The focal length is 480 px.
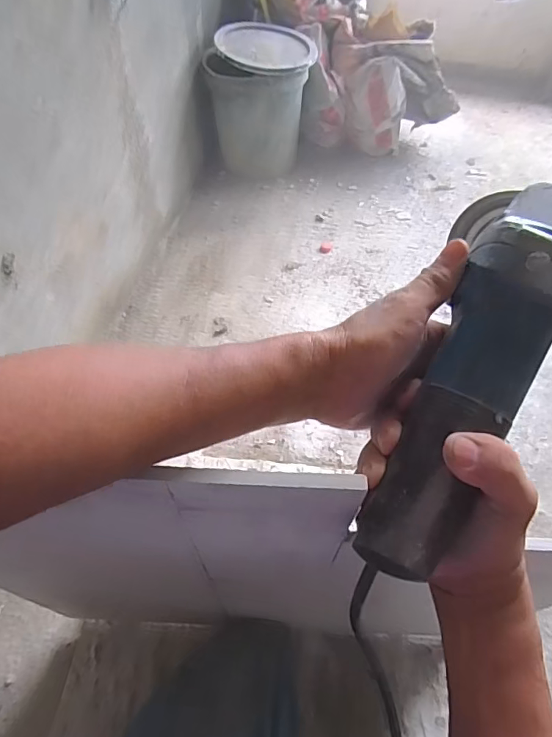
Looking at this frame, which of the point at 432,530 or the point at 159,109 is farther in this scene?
the point at 159,109

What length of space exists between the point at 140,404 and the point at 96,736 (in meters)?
0.66

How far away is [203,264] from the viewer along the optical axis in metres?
1.28

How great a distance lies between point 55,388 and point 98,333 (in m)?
0.92

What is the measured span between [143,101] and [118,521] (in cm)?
90.9

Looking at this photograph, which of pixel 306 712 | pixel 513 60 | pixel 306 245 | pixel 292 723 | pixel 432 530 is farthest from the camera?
pixel 513 60

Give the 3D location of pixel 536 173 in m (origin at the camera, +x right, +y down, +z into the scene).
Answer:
(0.836, -0.624, 1.528)

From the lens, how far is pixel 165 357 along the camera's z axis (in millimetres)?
244

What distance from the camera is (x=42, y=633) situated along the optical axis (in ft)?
2.42

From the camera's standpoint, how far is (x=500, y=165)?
1579 millimetres

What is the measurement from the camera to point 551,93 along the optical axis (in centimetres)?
185.2

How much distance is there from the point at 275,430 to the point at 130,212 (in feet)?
2.00

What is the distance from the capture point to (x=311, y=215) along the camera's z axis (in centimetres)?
140.4

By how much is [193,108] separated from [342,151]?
0.52m

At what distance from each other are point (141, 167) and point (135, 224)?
0.13 meters

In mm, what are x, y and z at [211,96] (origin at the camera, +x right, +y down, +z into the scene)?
(-187, -788, 1379)

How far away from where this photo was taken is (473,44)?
180.1 centimetres

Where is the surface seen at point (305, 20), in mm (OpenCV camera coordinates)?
(88, -1034, 1416)

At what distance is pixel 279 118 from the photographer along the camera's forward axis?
1327mm

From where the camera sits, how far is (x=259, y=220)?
4.548 ft

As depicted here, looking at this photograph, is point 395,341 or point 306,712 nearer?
point 395,341

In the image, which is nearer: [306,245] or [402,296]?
[402,296]

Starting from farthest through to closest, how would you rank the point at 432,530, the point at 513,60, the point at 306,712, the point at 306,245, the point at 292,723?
the point at 513,60
the point at 306,245
the point at 306,712
the point at 292,723
the point at 432,530
